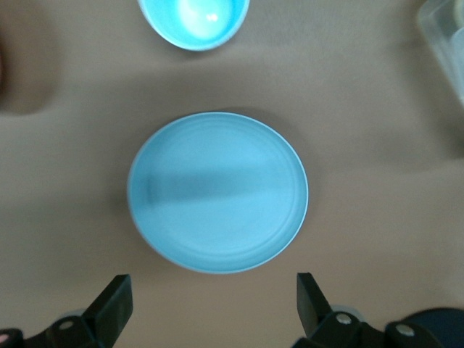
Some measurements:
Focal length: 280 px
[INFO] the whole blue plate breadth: 20.9 cm.
